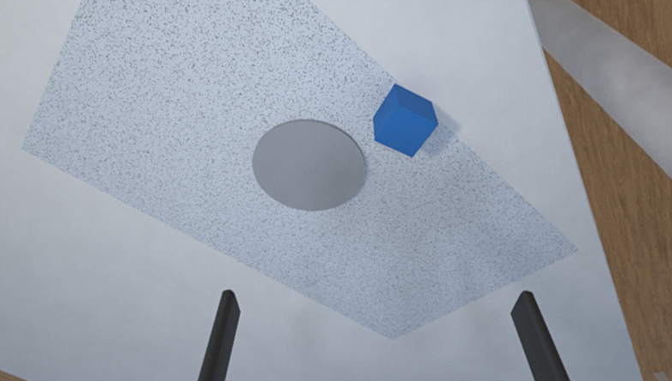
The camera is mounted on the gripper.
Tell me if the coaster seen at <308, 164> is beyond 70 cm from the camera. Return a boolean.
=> False
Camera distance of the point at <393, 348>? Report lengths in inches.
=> Around 22.1 in.
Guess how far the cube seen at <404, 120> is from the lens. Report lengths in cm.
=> Around 27.3 cm.
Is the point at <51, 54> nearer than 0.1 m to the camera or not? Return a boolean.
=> False
